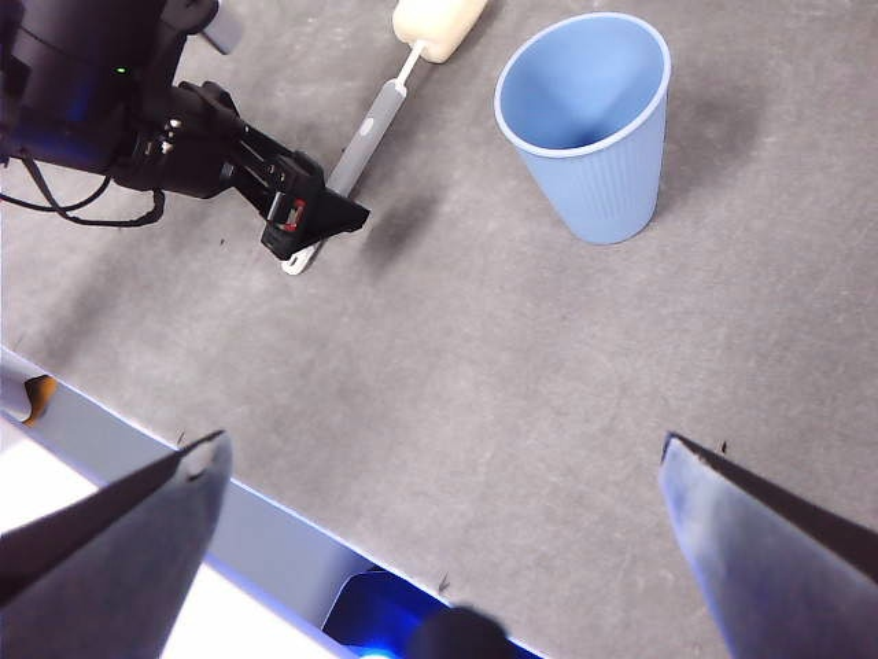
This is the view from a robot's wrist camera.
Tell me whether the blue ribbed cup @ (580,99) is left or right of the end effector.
right
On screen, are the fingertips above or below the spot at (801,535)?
above
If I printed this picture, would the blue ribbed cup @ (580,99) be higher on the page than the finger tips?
yes
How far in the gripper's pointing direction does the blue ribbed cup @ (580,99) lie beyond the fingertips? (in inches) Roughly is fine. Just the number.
10
